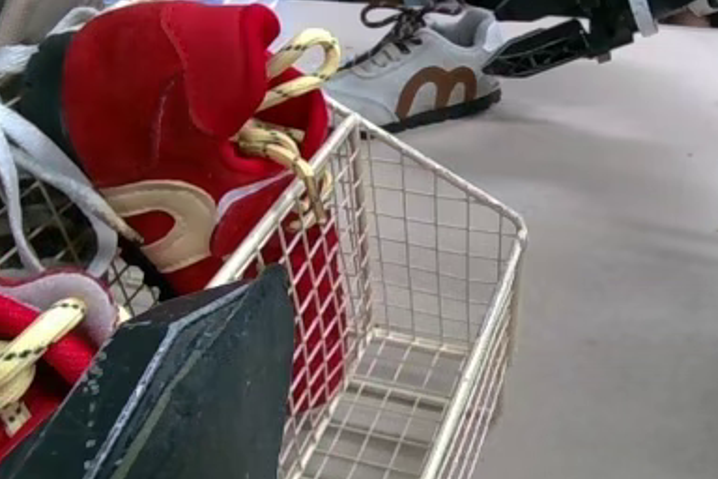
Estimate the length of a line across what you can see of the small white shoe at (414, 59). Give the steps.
True size ≈ 7.8 cm
Edges: (409, 8), (422, 123)
Size in pixels = √((422 - 409)² + (123 - 8)²) = 116 px
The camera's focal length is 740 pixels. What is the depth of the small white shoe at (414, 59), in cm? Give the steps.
Distance = focal length × true size / size in pixels = 740 × 7.8 / 116 = 49.8 cm
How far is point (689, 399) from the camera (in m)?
0.33
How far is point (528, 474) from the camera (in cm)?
30.3
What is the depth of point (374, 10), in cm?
65.0
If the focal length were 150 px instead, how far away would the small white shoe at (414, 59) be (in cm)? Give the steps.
Distance = focal length × true size / size in pixels = 150 × 7.8 / 116 = 10.1 cm
